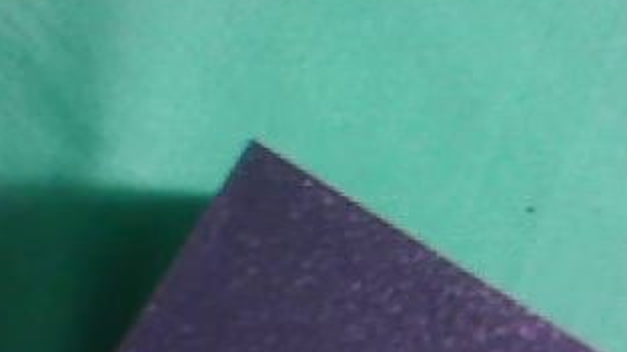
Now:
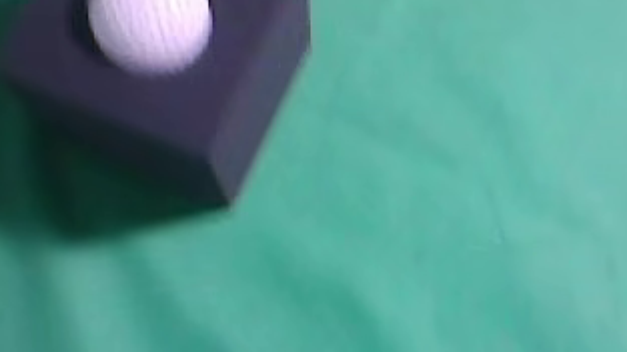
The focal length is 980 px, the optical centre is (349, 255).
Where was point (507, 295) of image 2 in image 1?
out of view
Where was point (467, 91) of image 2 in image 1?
out of view
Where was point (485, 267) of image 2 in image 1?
out of view
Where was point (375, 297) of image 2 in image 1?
out of view
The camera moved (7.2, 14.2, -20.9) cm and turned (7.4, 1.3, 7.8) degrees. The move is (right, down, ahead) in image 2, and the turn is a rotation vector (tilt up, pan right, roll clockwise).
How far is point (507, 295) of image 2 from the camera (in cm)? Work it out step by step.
Match in image 1: out of view, so can't triangulate
Depth by eye ≈ 40.4 cm
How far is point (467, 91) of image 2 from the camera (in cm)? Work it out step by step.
Match in image 1: out of view, so can't triangulate
Depth by eye ≈ 42.1 cm
